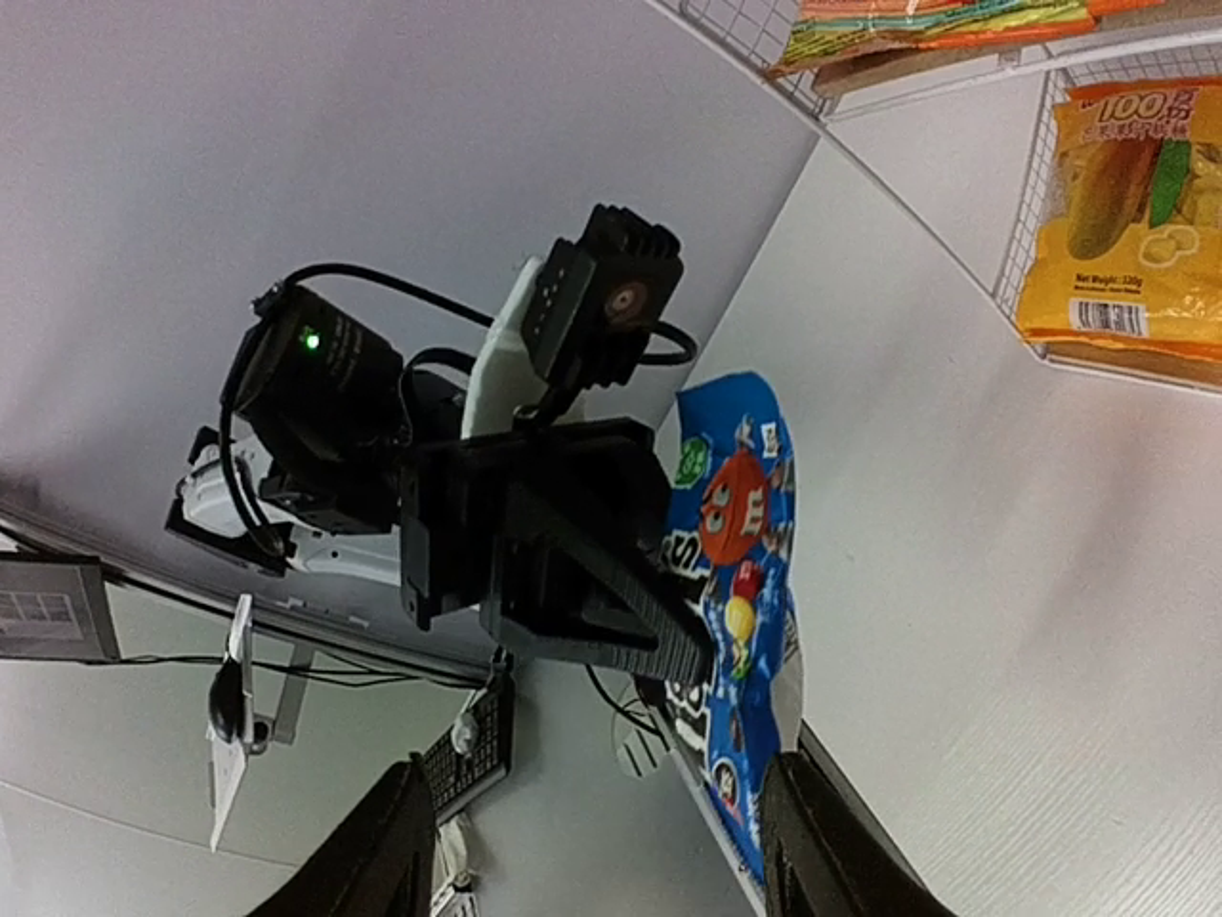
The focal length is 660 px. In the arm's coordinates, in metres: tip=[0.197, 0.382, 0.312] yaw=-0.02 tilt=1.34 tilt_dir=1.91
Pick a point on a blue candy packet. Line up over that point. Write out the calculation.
Blue candy packet: pixel (728, 543)
Where the gripper would land: (1119, 777)
Error right in the picture ≈ -0.009 m
Error up in the picture ≈ 0.068 m
Picture right, in the arm's axes = (cos(yaw), sin(yaw)) = (cos(-0.02), sin(-0.02)) = (1.000, -0.020)
Picture up, in the arm's axes = (-sin(yaw), cos(yaw)) = (0.020, 1.000)
Move = error right × picture right + error up × picture up = -0.009 × (1.000, -0.020) + 0.068 × (0.020, 1.000) = (-0.008, 0.068) m
Target = tip + move = (0.197, 0.382) + (-0.008, 0.068) = (0.189, 0.450) m
Length of the move = √((-0.008)² + 0.068²) = 0.068 m
Lined up to begin with (within 0.02 m)? 0.068 ≥ 0.02, so no
